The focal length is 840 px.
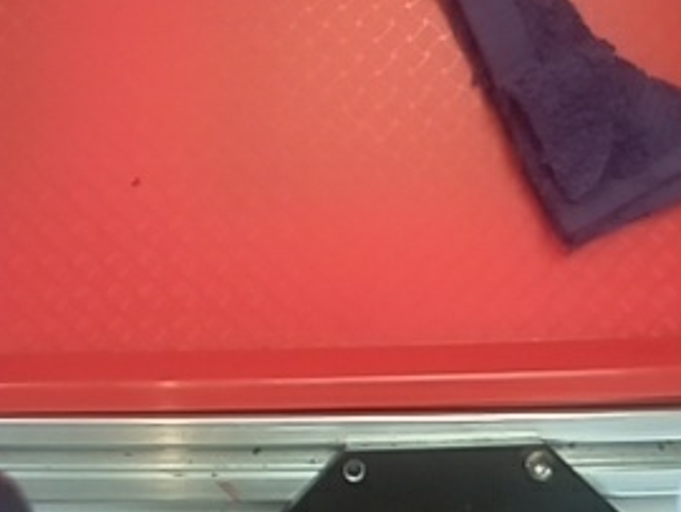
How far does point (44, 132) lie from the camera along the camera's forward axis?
292 millimetres

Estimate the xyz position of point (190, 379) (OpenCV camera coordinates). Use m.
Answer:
(-0.051, 0.042, 0.284)

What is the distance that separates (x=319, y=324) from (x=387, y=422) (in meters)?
0.04

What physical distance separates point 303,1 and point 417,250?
97 mm

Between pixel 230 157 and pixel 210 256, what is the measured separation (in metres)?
0.04

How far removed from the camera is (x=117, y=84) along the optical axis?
0.958 feet

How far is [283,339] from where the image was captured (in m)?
0.29

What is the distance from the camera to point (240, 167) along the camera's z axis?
0.955ft

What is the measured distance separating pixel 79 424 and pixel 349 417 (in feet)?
0.30

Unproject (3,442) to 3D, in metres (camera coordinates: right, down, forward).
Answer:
(-0.116, 0.064, 0.289)

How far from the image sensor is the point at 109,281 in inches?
11.50

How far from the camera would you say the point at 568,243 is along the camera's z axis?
28.0 centimetres

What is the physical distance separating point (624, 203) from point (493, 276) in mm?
51

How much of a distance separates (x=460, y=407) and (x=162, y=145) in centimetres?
13.7

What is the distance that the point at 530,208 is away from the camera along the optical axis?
289mm

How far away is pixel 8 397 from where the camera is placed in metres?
0.28

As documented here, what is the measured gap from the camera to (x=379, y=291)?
0.954 ft

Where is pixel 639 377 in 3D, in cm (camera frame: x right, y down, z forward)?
(10.0, 4.1, 27.7)
